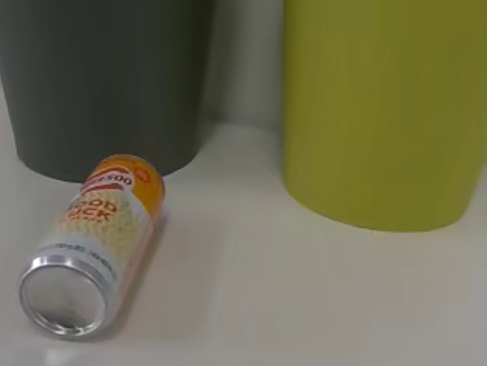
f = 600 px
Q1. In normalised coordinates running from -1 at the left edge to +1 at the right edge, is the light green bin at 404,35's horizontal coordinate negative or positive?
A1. Positive

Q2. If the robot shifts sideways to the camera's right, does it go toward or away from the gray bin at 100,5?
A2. Away from

